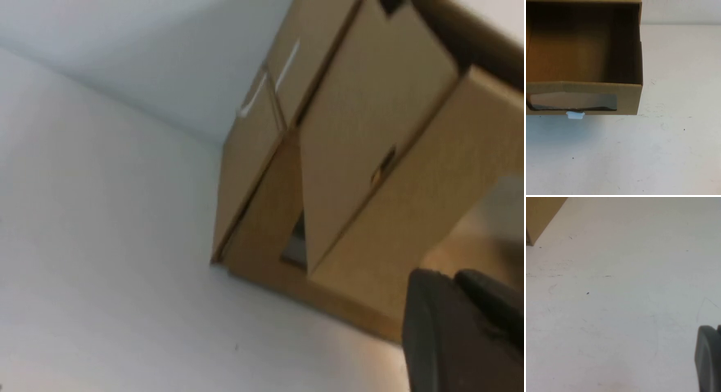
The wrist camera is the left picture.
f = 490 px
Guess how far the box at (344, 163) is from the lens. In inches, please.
11.0 inches

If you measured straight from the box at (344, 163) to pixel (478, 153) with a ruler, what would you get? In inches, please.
3.0 inches

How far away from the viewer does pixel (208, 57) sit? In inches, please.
26.6 inches

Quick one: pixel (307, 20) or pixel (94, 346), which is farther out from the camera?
pixel (307, 20)

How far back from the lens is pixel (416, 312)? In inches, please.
4.2 inches

